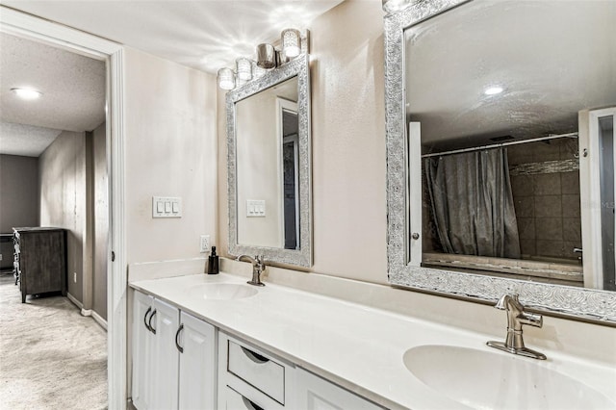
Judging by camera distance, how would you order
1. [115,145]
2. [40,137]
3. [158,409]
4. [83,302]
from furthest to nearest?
[40,137] → [83,302] → [115,145] → [158,409]

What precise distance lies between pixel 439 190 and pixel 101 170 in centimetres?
370

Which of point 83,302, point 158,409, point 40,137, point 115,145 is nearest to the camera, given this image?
point 158,409

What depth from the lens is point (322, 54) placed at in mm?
1591

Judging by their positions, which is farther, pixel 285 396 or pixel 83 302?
pixel 83 302

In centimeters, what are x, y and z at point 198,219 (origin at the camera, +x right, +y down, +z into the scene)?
(-70, 9, 217)

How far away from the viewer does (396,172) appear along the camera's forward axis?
1271mm

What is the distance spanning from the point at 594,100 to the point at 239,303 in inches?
53.1

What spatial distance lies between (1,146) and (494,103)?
7416mm

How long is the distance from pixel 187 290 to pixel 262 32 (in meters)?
1.37

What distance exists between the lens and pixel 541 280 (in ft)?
3.19

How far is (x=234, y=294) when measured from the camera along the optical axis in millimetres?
1824

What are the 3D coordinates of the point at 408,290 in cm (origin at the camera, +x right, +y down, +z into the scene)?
(37, 31, 125)

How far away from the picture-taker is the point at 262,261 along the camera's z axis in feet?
5.94

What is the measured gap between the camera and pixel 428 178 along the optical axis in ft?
4.00

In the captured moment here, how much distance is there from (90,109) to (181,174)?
73.6 inches

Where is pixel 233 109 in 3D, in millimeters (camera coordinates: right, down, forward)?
(-463, -594, 2117)

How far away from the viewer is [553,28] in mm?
962

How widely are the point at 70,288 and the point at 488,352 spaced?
17.0ft

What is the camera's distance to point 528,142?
39.6 inches

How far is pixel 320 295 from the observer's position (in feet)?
5.02

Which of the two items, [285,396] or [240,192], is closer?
[285,396]
